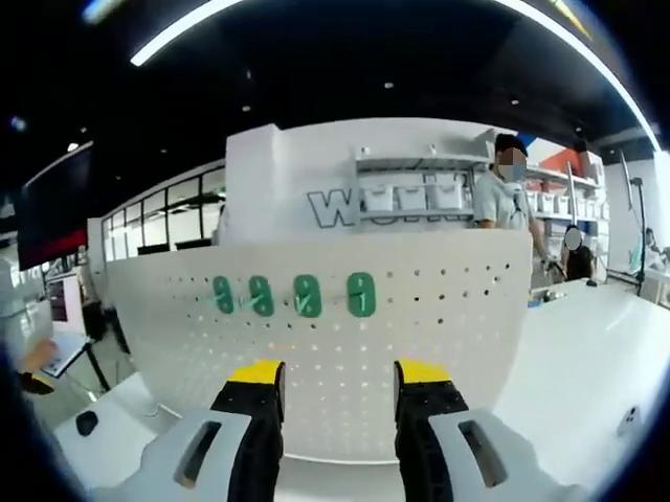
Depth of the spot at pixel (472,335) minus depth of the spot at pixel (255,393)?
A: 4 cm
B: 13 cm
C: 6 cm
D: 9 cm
B: 13 cm
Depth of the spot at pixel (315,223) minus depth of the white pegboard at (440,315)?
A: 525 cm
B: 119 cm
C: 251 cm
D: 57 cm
C: 251 cm
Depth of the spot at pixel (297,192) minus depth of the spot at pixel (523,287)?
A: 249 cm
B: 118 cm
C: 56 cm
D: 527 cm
A: 249 cm
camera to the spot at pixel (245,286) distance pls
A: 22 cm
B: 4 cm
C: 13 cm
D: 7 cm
A: 22 cm
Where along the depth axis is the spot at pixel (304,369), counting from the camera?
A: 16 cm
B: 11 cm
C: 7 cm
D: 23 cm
D: 23 cm
